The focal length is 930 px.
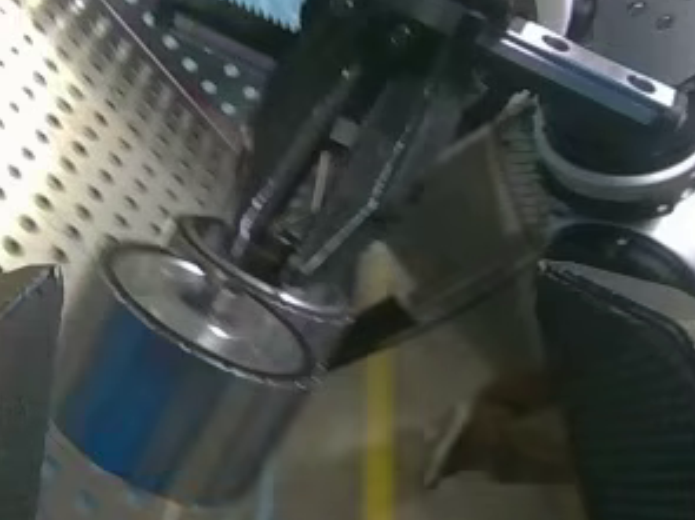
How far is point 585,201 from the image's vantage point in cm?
37.4

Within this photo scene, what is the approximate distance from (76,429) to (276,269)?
46 millimetres

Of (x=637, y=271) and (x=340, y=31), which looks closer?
(x=340, y=31)

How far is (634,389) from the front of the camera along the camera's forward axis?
0.09 meters

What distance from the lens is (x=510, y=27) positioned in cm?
20.8

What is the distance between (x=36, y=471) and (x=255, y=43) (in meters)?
0.15

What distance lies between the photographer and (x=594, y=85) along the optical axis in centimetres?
20.8

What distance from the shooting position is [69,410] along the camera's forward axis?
129 mm

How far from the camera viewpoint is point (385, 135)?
0.597ft

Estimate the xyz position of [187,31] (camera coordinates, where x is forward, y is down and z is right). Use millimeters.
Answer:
(227, -58, -40)

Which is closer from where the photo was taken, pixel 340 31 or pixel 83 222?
pixel 340 31

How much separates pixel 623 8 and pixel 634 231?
109 millimetres

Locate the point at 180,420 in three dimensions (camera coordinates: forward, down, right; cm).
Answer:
(12.7, 2.2, -2.3)

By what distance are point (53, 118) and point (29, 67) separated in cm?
2.4

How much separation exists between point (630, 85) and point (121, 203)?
0.21m

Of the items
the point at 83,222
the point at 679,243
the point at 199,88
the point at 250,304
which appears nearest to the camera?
the point at 250,304

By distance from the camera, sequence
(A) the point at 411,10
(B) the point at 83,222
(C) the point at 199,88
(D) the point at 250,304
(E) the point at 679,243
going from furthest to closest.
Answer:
(C) the point at 199,88
(E) the point at 679,243
(B) the point at 83,222
(A) the point at 411,10
(D) the point at 250,304

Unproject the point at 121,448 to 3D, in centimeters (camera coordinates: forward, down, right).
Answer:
(12.7, 2.6, -3.2)

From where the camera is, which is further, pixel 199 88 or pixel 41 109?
pixel 199 88

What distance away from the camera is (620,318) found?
0.09m

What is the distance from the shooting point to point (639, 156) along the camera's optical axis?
349mm

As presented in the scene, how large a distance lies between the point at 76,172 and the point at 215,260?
8.20 inches

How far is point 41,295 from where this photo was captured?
9.9 centimetres
